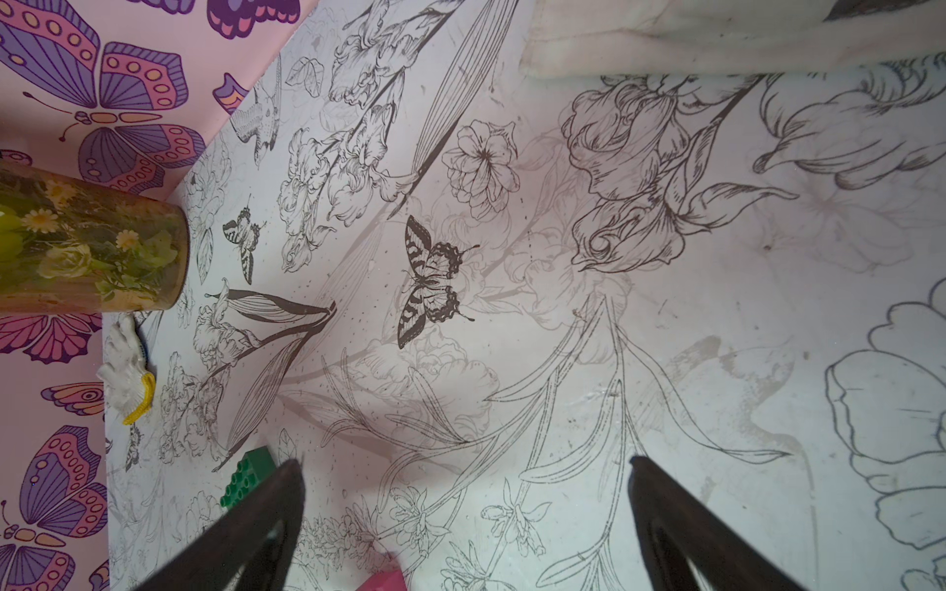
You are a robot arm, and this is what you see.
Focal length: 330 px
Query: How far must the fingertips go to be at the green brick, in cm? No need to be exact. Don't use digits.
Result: thirty-one centimetres
